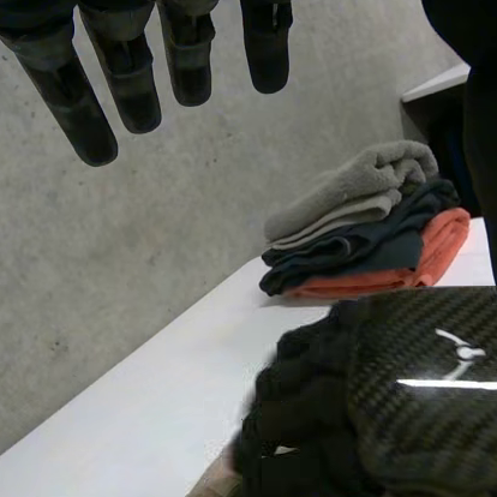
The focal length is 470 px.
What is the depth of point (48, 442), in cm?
55.6
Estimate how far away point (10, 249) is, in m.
0.61
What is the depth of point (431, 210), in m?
0.58
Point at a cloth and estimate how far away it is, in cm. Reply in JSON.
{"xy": [383, 167], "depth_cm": 54.1}
